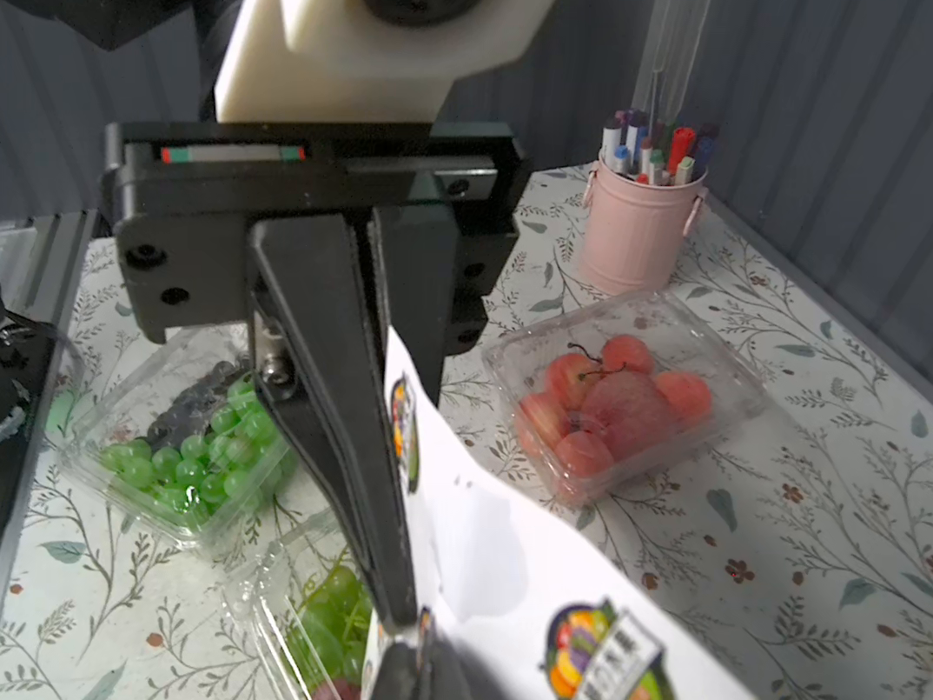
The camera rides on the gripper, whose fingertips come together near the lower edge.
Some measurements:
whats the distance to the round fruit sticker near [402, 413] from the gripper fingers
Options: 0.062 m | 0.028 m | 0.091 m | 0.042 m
0.042 m
